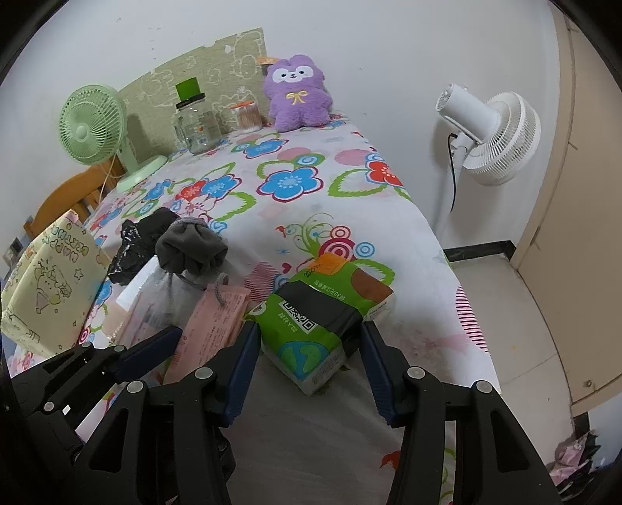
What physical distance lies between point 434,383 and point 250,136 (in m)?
0.557

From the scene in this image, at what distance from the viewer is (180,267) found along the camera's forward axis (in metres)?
0.169

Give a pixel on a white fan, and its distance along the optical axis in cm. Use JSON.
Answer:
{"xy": [490, 136], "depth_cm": 38.7}

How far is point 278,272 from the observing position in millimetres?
181

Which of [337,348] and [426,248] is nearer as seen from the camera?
[337,348]

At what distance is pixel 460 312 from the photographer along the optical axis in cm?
13.2

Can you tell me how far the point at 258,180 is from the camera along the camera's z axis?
0.982 ft

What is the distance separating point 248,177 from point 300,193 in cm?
10.3

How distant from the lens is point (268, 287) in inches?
6.78

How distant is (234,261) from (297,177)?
0.144 metres

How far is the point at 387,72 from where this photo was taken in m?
0.454

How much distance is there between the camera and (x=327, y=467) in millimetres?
88

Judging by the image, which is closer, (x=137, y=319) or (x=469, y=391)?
(x=469, y=391)

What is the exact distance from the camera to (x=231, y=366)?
3.19 inches

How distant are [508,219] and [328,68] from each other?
101.0 cm

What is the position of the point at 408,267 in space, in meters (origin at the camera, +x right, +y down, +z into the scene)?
(0.072, 0.001, 0.164)

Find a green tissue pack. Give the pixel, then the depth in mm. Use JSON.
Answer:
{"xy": [322, 318], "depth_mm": 117}

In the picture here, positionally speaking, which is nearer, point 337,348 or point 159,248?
point 337,348

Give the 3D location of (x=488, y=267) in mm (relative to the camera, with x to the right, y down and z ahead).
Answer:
(904, 6, 965)
